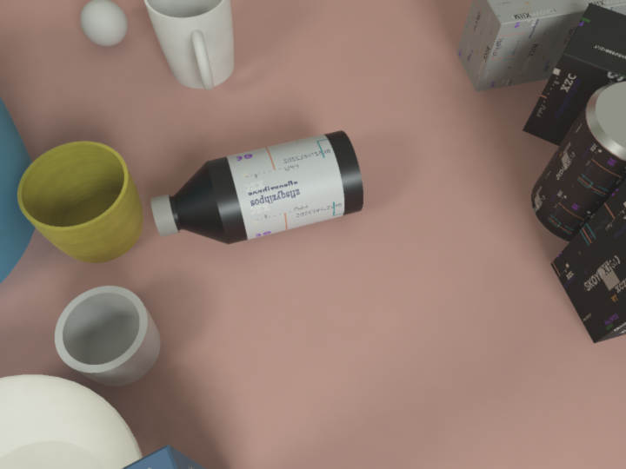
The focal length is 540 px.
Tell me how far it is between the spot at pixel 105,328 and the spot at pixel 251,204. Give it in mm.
approx. 139 mm

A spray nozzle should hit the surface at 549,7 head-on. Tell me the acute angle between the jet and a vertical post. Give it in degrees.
approx. 0 deg

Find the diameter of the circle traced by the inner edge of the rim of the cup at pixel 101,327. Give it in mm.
approx. 49 mm

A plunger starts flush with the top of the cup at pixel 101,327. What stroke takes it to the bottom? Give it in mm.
approx. 40 mm

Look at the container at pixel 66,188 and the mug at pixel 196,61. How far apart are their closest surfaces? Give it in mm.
approx. 104 mm

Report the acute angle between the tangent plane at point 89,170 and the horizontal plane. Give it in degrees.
approx. 86 deg

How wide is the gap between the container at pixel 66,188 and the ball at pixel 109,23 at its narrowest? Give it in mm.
approx. 159 mm

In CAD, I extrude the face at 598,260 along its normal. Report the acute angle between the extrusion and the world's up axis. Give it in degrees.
approx. 90 deg

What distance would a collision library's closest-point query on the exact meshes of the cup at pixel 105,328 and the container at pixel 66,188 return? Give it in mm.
approx. 38 mm

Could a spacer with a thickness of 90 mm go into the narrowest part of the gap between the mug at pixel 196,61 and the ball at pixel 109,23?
no

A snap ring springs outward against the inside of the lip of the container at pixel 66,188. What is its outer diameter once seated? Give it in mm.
approx. 71 mm

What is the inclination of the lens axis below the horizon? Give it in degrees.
approx. 61 deg

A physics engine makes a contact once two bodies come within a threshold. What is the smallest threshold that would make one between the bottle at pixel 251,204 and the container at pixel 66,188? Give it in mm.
approx. 12 mm

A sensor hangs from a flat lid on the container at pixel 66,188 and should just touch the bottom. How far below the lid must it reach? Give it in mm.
approx. 58 mm

